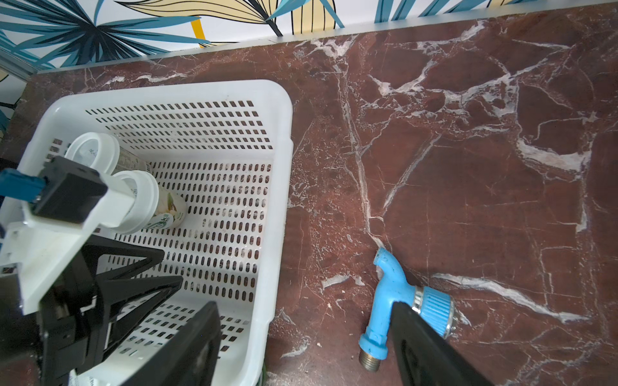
For someone standing in front of the camera and facing it, is the basket at (209,133) to their right or left?
right

With col = int(2 * x / width), which index would the blue tap fitting at (430,302) get, column 0 or column 1?
column 1

Would a gripper nudging the blue tap fitting at (430,302) straight to the image's closest side edge push it right or left?
right

